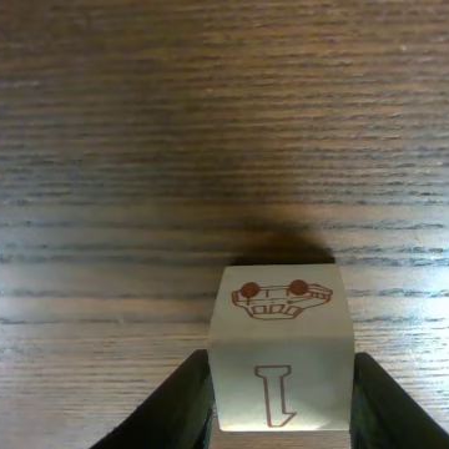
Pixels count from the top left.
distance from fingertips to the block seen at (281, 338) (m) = 0.017
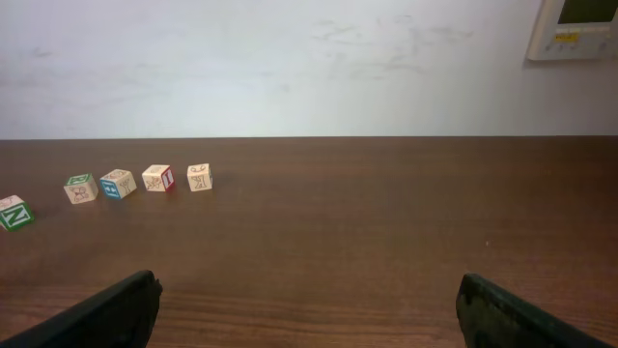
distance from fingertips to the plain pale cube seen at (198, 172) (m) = 0.396
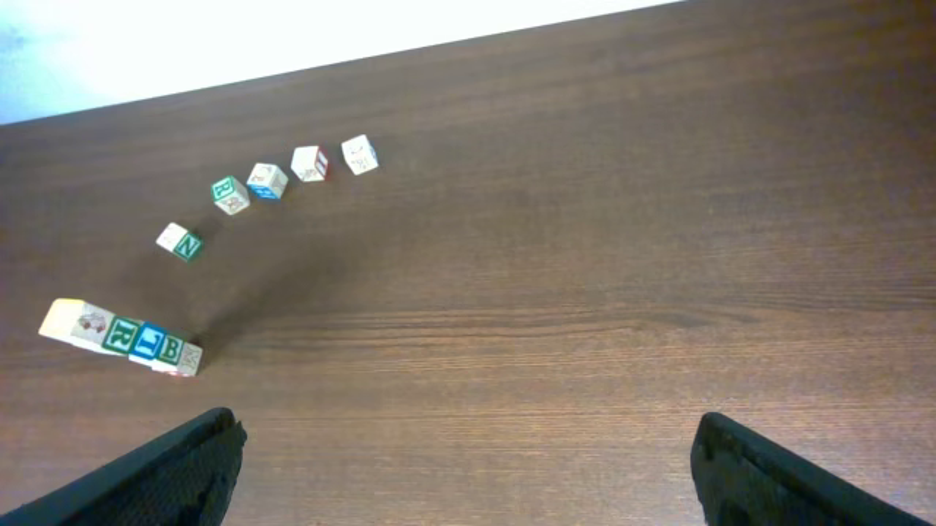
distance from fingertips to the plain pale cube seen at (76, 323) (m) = 0.421
